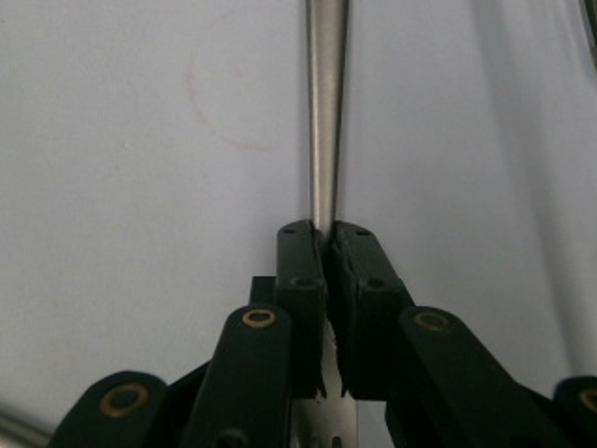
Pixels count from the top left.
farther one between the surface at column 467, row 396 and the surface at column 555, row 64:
The surface at column 555, row 64
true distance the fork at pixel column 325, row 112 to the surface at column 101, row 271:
7.2 cm
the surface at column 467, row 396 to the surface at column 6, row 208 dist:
11.2 cm
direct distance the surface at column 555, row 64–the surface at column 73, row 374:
15.5 cm
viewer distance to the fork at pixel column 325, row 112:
10.7 cm
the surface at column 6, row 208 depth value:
10.1 cm
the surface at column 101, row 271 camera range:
10.4 cm
